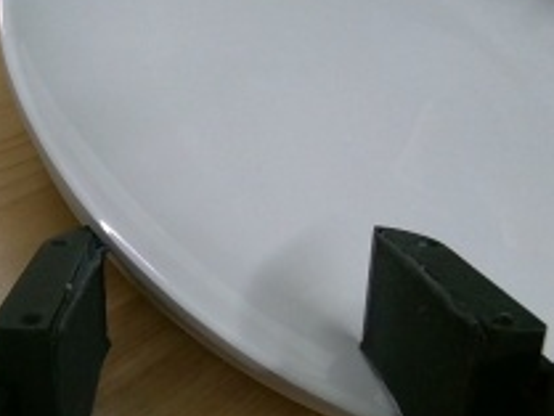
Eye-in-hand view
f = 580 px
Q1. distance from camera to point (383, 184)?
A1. Seen from the camera, point (383, 184) lies at a depth of 16.3 cm.

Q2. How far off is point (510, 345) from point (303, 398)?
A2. The actual distance between point (303, 398) and point (510, 345) is close to 3.5 cm.

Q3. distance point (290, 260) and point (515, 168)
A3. In the real scene, point (290, 260) and point (515, 168) are separated by 10.3 cm, point to point.

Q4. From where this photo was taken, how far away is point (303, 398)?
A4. In this image, the depth of point (303, 398) is roughly 9.2 cm.

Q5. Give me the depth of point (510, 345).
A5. Point (510, 345) has a depth from the camera of 7.0 cm.

